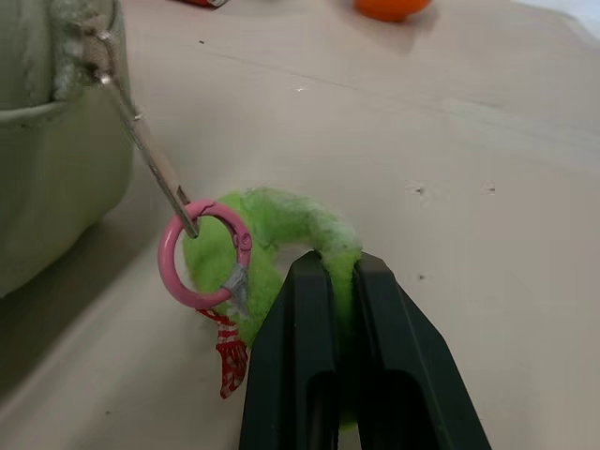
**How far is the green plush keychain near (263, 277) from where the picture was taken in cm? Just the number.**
9

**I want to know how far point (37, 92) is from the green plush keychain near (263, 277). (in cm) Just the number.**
6

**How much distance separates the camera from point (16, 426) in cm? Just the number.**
9

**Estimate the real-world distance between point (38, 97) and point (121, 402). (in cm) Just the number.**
8

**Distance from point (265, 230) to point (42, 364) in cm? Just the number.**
7

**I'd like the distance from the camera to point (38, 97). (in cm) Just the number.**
7

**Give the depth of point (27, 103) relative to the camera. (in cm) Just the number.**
7

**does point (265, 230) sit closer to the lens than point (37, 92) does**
no

